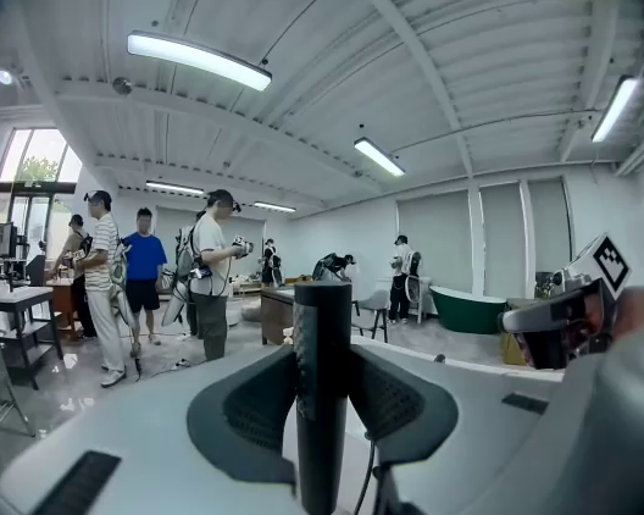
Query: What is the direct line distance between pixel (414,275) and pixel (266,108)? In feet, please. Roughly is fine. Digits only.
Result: 11
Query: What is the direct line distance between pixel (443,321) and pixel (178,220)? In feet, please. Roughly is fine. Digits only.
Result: 22
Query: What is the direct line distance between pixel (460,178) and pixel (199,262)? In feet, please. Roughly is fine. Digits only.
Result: 15
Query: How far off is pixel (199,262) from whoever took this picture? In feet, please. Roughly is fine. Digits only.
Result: 4
